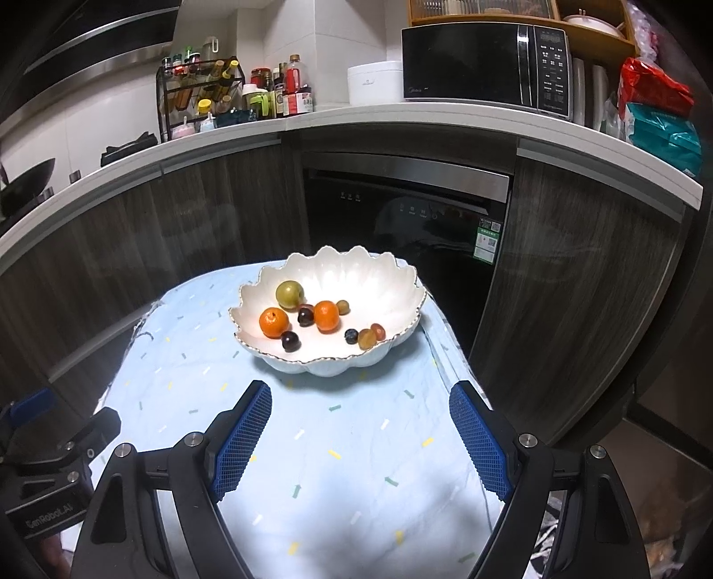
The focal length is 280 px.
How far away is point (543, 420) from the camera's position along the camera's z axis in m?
0.525

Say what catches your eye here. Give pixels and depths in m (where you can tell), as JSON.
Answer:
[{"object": "small blue-black berry", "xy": [351, 335], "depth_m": 0.384}, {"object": "built-in dishwasher", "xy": [401, 223], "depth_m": 0.597}, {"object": "microwave", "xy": [486, 67]}, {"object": "white scalloped bowl", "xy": [330, 352]}]

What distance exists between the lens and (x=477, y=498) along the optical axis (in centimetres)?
19.2

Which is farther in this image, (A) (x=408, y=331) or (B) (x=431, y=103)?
(B) (x=431, y=103)

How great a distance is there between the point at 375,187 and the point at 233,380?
503mm

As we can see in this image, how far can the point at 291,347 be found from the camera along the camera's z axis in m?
0.375

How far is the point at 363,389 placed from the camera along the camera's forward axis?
0.331m

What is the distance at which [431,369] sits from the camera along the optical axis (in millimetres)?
345

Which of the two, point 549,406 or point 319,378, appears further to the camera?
point 549,406

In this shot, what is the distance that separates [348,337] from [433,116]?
402 mm

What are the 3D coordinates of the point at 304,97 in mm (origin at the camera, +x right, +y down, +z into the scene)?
(-177, -680, 685)

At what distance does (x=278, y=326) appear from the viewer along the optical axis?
15.42 inches

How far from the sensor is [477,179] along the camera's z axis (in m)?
0.417

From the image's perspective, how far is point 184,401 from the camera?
1.021ft

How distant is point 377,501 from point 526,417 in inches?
21.66

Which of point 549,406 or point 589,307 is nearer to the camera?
point 589,307

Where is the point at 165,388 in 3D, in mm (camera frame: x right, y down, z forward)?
(-292, 123, 325)

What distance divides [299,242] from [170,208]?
46.0 centimetres
